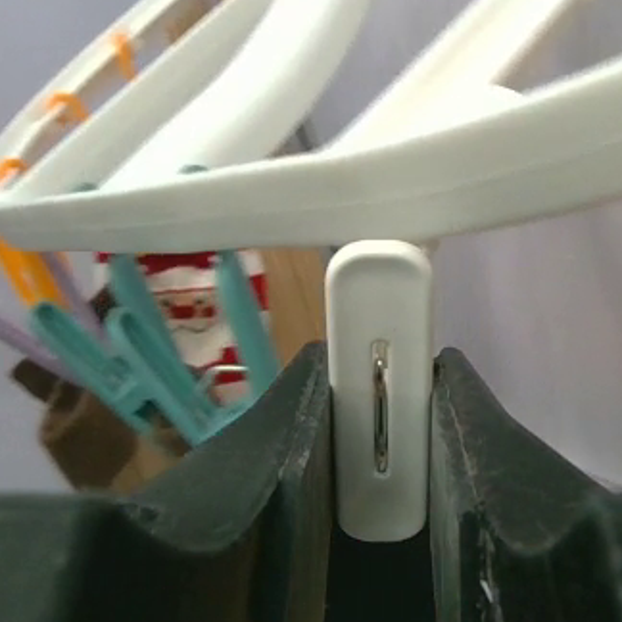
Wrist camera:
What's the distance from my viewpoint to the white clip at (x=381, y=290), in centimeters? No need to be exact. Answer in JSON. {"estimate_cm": 12}
